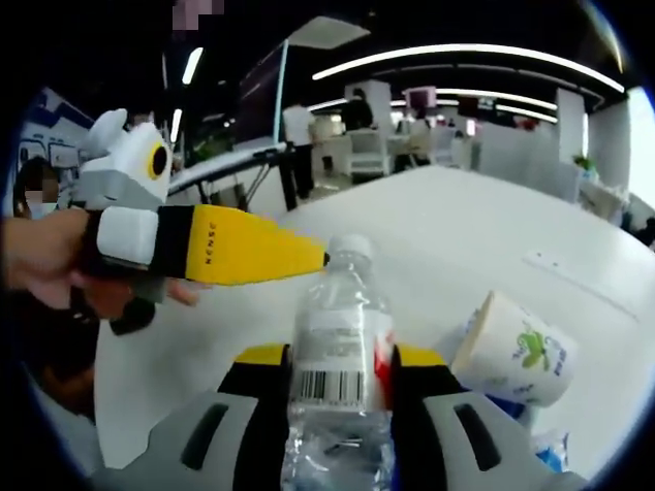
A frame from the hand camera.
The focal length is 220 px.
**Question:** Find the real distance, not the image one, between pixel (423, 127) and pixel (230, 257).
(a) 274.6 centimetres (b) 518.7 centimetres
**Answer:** a

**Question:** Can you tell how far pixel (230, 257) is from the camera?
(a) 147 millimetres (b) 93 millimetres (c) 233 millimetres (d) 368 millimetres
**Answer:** b

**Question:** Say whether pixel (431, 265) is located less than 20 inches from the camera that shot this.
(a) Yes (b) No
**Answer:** a

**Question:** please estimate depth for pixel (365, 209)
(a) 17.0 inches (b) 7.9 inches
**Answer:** a

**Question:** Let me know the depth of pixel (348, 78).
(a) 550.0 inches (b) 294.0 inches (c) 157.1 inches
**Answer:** c

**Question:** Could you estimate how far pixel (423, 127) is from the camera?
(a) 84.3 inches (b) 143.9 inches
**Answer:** a

